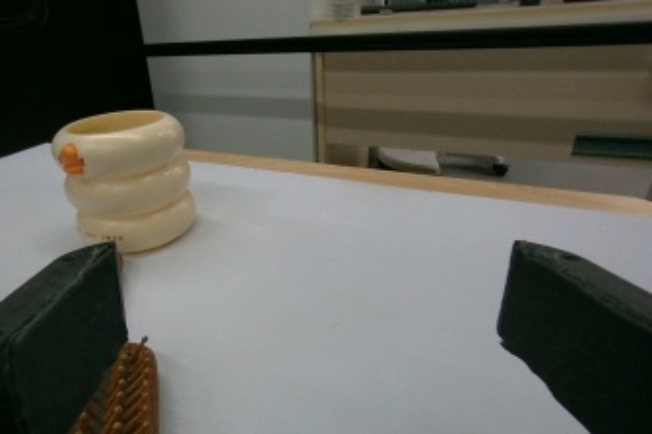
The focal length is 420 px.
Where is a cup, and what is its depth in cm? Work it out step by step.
Position in the image: (125, 181)
Edge pixels: (67, 192), (190, 171)
Apparent size = √((190 − 67)² + (192 − 171)²) = 125 px
Real size ≈ 9.6 cm
Distance from the camera = focal length × real size / apparent size = 420 × 9.6 / 125 = 32.3 cm
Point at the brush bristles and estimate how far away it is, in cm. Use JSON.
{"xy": [119, 411], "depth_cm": 17.9}
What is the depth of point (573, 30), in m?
0.85
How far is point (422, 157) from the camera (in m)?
1.93
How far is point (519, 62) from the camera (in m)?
1.18
